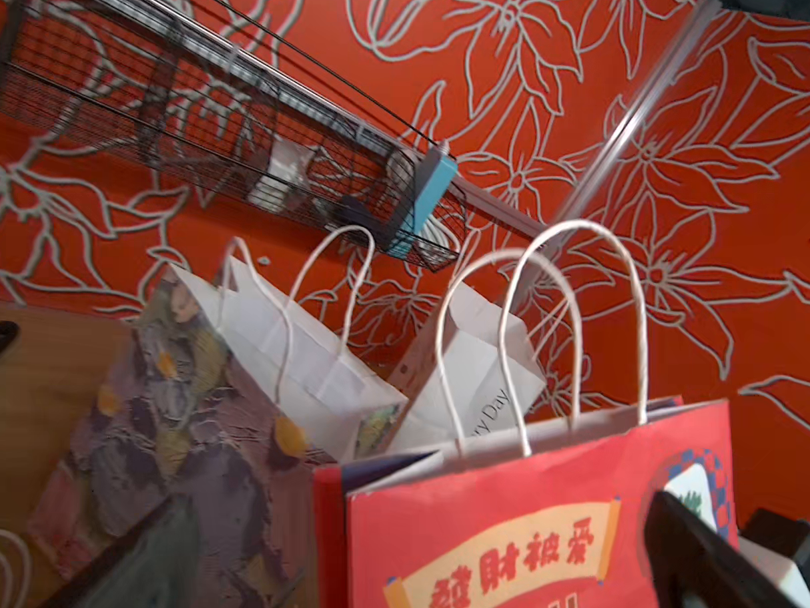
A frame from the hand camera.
Lateral shift needed to align the end effector with the floral bag at <186, 428>?
(a) 17.0 cm left
(b) 17.0 cm right
=> (a)
Is the floral bag at <186, 428> beyond where the jaws end up after a 10 cm advance along their pointing direction?
(a) No
(b) Yes
=> (b)
